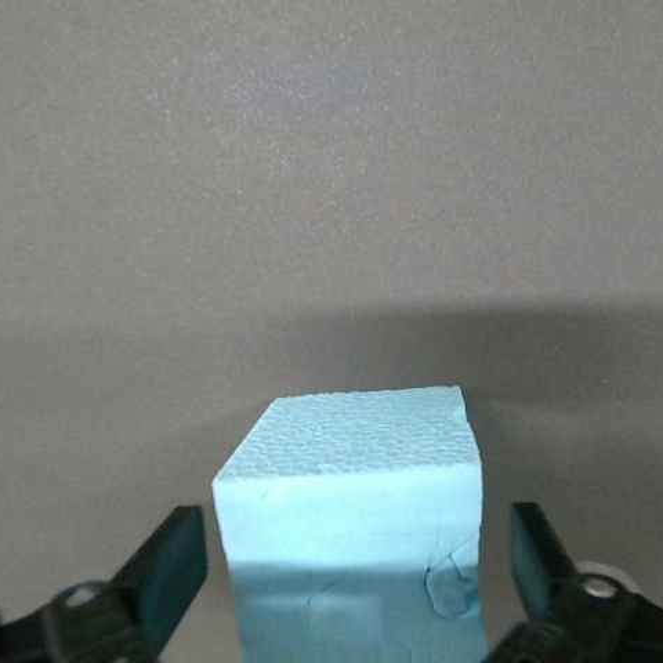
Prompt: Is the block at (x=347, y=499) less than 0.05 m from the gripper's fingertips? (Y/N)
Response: N

